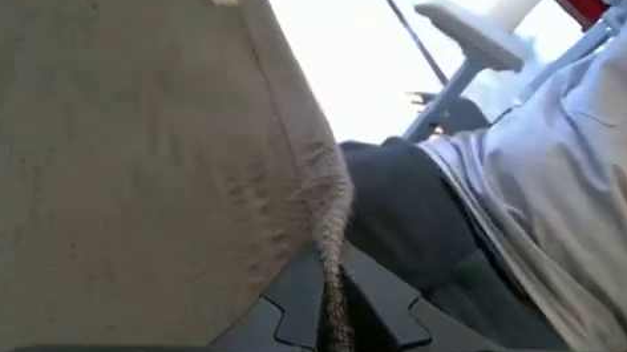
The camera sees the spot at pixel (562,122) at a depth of 59.1 cm.
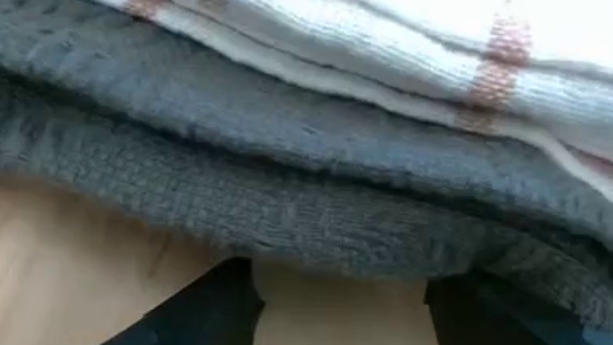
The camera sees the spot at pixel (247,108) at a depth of 8.3 cm.
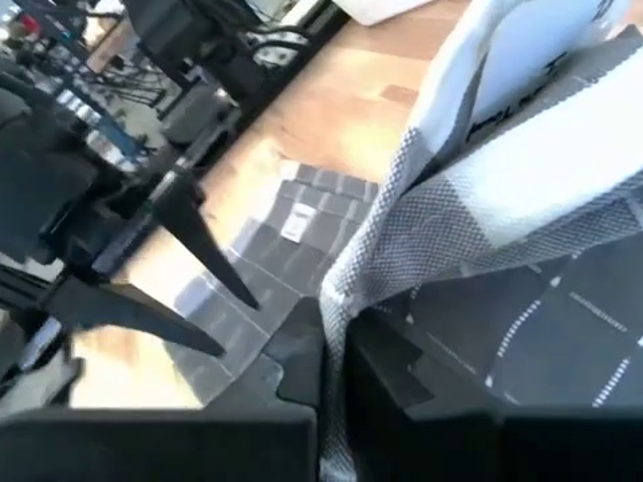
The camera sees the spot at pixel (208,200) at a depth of 47.0 cm.
